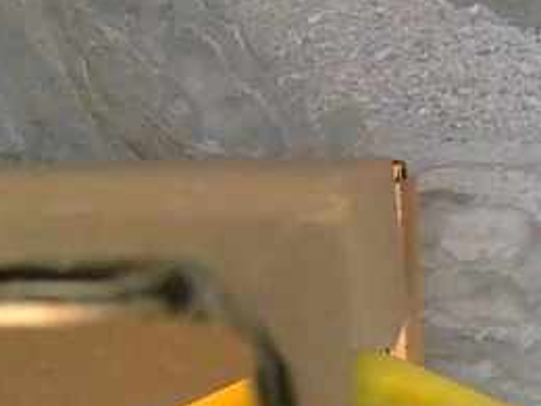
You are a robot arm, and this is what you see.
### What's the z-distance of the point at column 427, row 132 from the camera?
0.232m.

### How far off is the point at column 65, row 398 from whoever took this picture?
0.247m.

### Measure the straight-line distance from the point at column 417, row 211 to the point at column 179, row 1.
0.095m.

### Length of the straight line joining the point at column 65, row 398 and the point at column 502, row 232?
0.134m.

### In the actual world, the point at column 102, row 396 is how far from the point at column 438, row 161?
0.117m.

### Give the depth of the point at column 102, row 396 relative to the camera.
0.245m.

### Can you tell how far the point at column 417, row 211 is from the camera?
0.234m.

